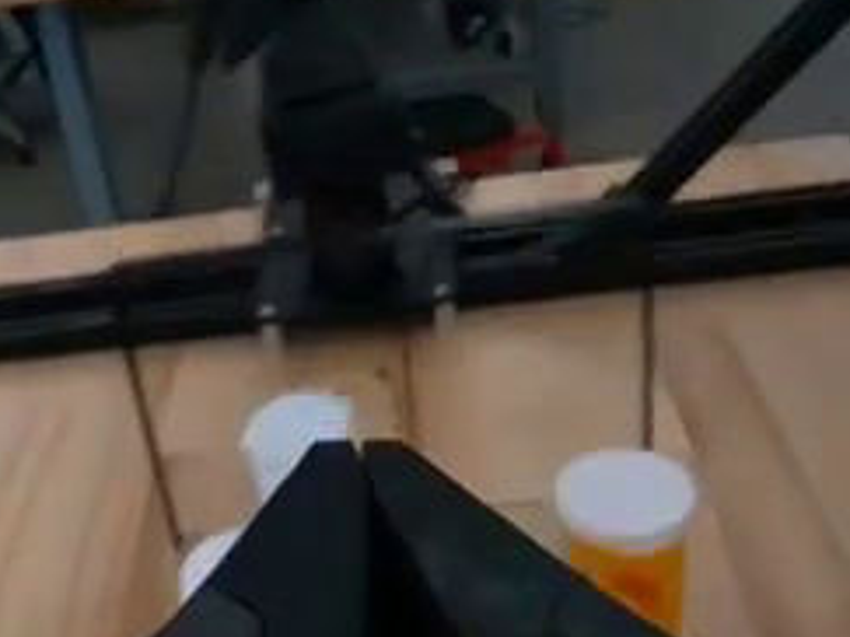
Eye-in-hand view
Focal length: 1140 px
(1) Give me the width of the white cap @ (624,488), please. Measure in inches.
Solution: About 1.7 in.
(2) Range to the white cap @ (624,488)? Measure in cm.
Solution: About 38.5 cm.
